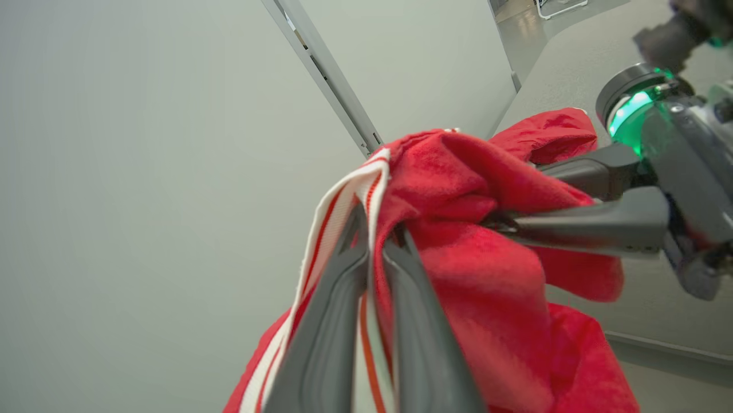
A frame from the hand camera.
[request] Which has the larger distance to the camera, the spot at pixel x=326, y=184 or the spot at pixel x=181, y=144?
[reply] the spot at pixel x=326, y=184
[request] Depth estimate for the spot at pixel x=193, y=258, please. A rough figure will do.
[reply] ~46 centimetres
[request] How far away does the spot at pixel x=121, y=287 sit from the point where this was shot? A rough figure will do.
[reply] ~40 centimetres
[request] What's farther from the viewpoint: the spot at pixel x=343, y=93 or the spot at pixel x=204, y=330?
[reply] the spot at pixel x=343, y=93
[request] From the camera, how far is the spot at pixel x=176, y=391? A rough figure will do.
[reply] ~43 centimetres
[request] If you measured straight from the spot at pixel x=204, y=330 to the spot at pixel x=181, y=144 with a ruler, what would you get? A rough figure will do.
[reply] ~32 centimetres
